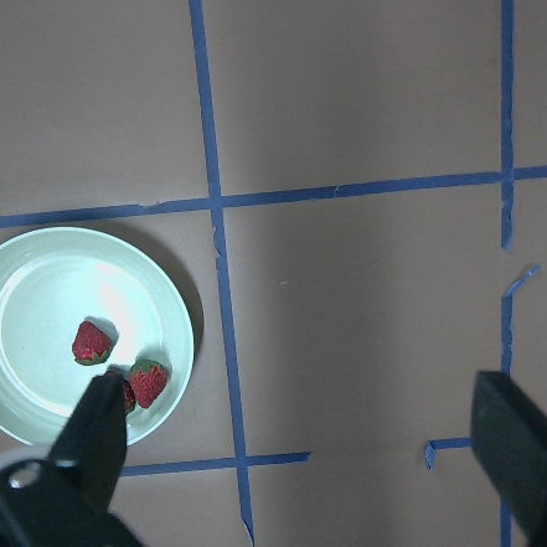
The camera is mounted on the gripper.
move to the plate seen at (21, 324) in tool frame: Left 21.6 centimeters / down 9.4 centimeters / forward 31.3 centimeters
